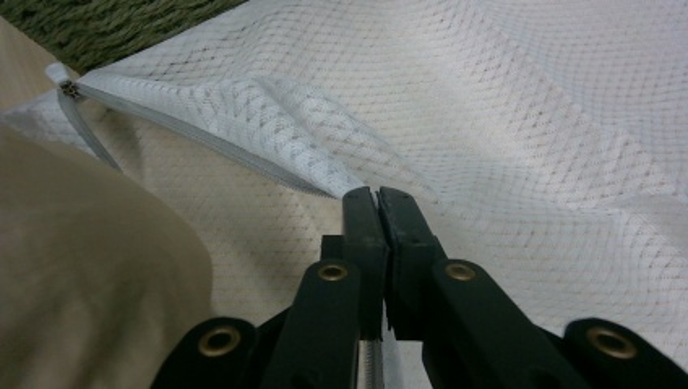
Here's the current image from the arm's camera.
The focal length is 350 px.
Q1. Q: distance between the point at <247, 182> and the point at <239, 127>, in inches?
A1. Estimated: 1.6 inches.

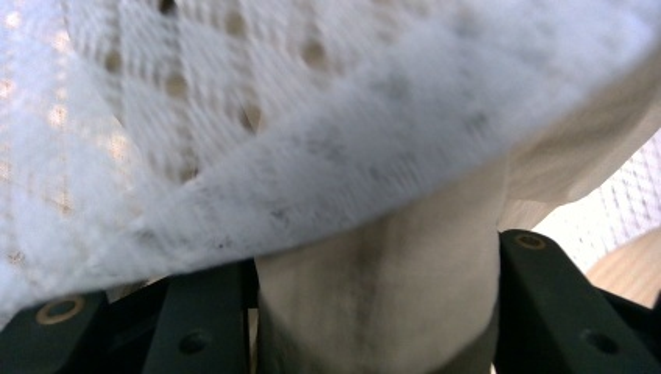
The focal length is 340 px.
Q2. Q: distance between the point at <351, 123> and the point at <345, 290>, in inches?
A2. Estimated: 1.2 inches.

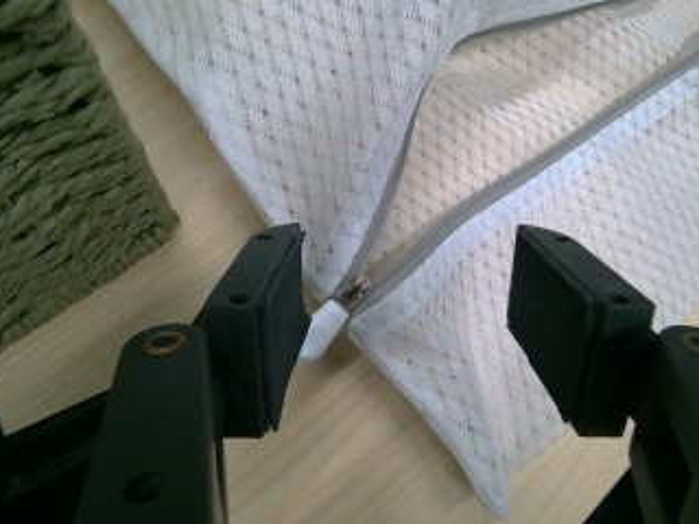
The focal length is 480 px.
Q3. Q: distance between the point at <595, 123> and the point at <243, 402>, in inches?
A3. Estimated: 7.2 inches.

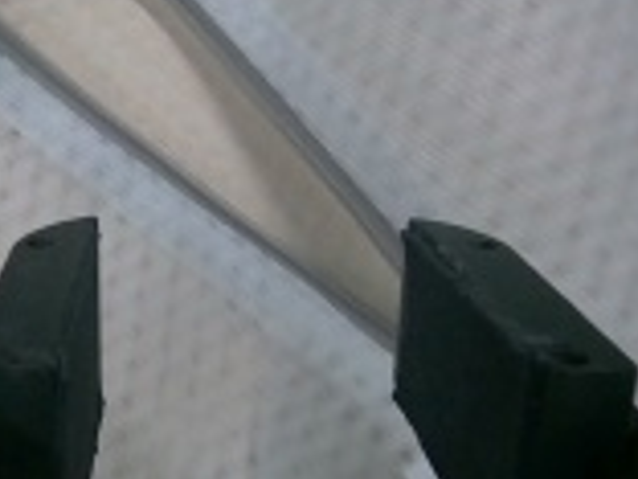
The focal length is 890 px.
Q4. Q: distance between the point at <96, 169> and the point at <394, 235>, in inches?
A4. Estimated: 2.5 inches.

